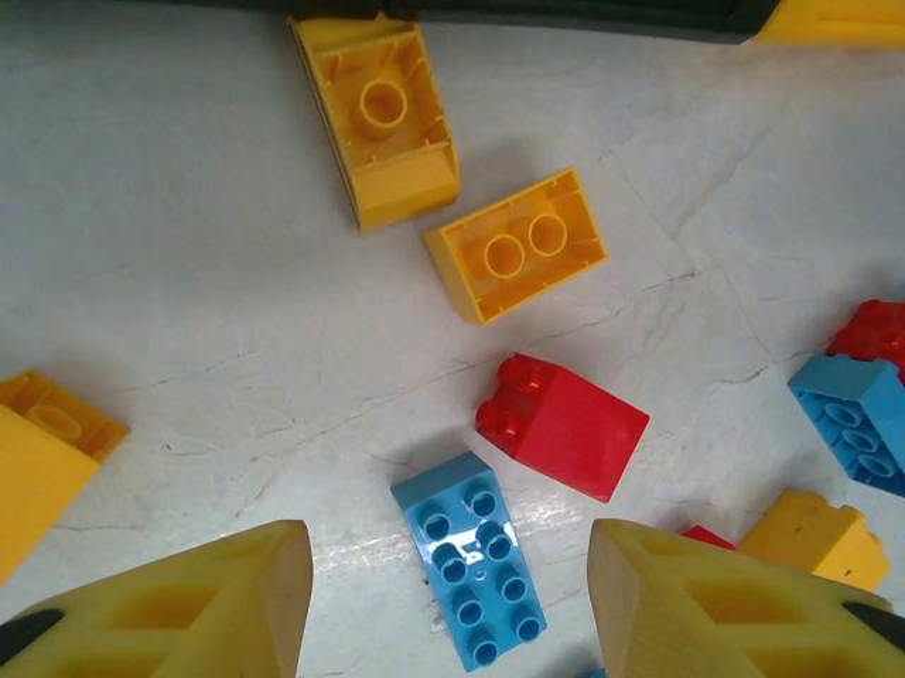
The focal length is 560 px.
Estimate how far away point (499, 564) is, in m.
0.181
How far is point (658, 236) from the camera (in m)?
0.208
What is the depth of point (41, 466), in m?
0.128
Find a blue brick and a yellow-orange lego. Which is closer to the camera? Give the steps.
Blue brick: pixel (457, 516), depth: about 17.4 cm
Yellow-orange lego: pixel (369, 67), depth: about 15.1 cm
Compare the depths: 15.1 < 17.4
Answer: yellow-orange lego
